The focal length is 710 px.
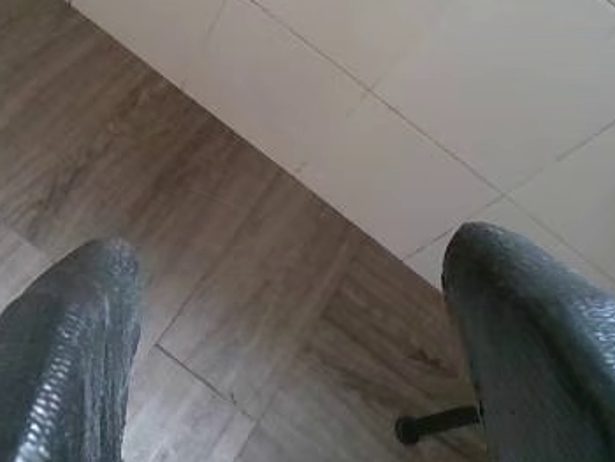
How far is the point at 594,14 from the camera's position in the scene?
633 mm

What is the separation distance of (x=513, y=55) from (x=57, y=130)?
541 millimetres

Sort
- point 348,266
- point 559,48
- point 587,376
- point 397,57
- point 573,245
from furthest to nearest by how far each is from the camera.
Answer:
point 348,266 → point 573,245 → point 397,57 → point 559,48 → point 587,376

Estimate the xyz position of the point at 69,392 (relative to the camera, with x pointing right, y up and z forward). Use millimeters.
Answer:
(-22, -15, 63)

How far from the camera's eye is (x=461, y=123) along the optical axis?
0.790m

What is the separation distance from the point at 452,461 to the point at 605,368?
3.037ft

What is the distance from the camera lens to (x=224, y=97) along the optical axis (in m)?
0.942

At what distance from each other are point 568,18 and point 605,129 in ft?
0.410

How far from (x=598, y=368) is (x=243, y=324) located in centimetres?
82.2

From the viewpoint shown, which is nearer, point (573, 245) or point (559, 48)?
point (559, 48)

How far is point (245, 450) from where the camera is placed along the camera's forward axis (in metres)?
0.808

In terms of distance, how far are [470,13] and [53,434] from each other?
2.249ft

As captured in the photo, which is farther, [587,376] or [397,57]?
[397,57]

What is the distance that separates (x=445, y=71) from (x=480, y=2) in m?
0.092

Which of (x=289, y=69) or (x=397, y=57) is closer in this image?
(x=397, y=57)

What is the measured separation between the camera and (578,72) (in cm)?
68.1

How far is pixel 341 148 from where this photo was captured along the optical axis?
0.908 meters

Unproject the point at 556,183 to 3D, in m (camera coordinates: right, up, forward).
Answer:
(0.264, 0.051, 0.793)

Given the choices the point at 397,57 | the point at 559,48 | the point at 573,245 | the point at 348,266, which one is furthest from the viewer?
the point at 348,266

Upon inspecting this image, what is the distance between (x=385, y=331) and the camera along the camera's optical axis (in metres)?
0.966

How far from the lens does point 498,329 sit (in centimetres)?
8.5

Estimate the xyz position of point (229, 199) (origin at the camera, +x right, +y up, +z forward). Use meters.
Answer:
(-0.105, 0.041, 0.940)

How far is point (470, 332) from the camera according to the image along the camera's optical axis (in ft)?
0.317
